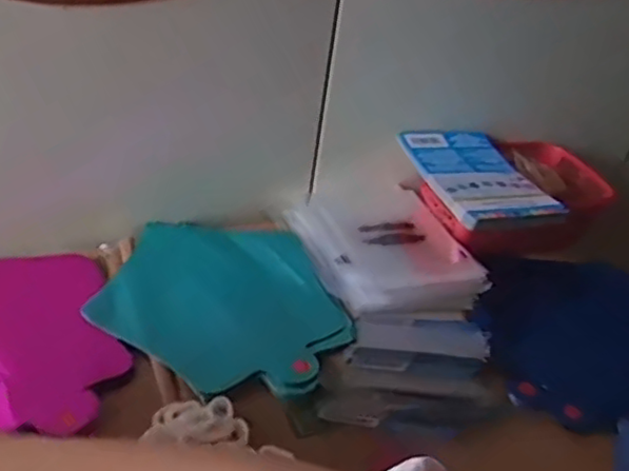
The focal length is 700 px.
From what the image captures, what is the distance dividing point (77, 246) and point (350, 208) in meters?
0.641

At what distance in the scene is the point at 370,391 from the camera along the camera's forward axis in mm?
622

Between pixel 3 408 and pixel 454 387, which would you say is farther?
pixel 454 387

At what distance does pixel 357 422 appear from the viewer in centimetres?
60.6

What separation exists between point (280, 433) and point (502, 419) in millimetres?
208

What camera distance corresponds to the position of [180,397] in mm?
606

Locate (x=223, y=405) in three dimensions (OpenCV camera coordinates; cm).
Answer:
(-7.7, 14.4, 59.1)

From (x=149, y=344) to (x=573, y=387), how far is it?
0.609 m

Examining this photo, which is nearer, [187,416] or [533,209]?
[187,416]

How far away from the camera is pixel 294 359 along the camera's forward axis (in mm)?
652

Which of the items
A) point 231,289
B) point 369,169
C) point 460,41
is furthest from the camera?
point 369,169

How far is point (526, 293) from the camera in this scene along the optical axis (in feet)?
3.018

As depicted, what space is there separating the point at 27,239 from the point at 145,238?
0.410 feet

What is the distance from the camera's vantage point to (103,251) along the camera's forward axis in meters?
0.756

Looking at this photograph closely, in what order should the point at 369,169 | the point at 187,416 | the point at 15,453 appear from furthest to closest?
the point at 369,169
the point at 187,416
the point at 15,453

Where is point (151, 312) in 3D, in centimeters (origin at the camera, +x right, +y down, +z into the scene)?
(-16.1, 7.6, 68.5)

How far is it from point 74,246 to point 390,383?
1.224 ft

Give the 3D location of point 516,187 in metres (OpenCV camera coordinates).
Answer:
(0.236, -0.056, 0.833)

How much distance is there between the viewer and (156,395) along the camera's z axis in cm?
60.3

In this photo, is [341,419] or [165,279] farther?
[165,279]

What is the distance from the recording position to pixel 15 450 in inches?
12.72

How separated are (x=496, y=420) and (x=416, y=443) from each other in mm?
84

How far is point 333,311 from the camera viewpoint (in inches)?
27.90
